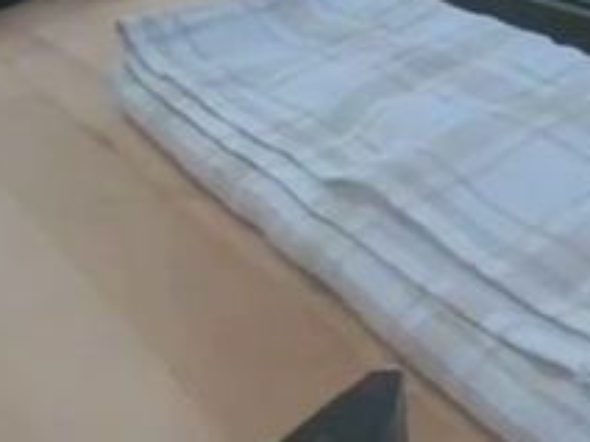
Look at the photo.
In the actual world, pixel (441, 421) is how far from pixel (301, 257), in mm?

94

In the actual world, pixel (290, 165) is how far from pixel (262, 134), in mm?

31

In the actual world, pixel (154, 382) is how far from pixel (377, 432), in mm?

221

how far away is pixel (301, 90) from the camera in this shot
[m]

0.415

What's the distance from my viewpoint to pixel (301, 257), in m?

0.324

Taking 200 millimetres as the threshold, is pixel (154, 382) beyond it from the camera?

yes

